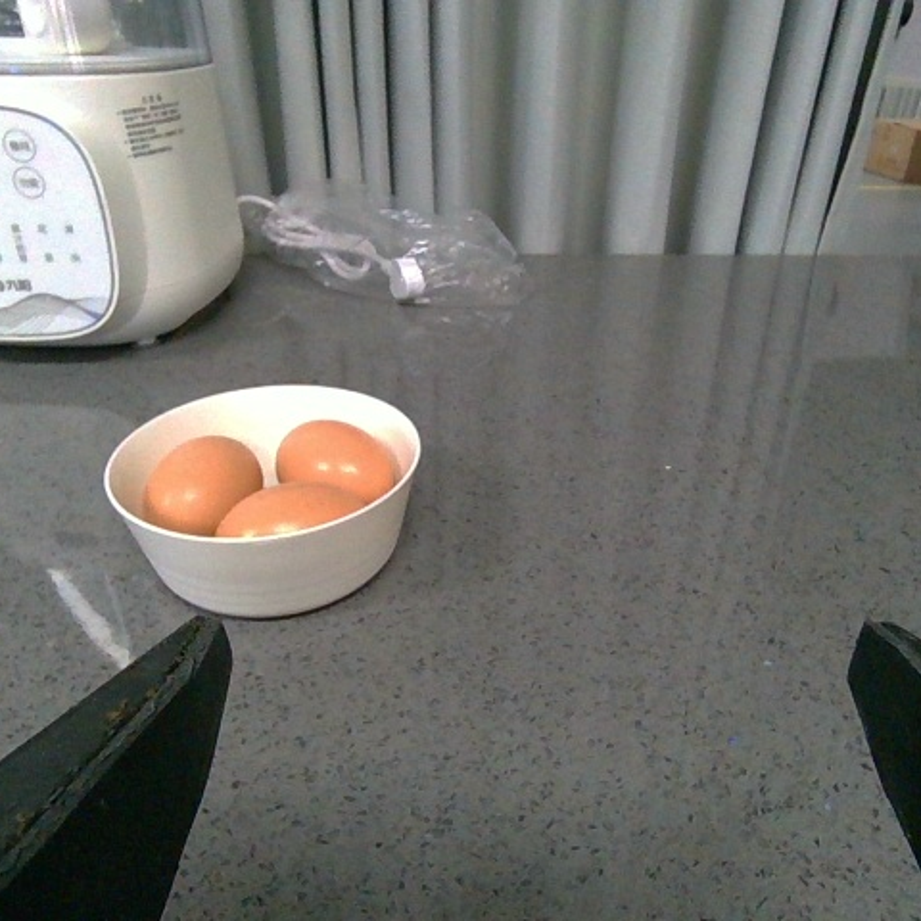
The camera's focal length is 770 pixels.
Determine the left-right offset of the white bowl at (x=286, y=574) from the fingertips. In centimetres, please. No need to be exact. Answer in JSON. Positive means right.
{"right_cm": -7}

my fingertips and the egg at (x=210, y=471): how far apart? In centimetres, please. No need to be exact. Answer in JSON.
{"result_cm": 22}

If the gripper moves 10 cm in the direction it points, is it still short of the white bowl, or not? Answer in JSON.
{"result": true}

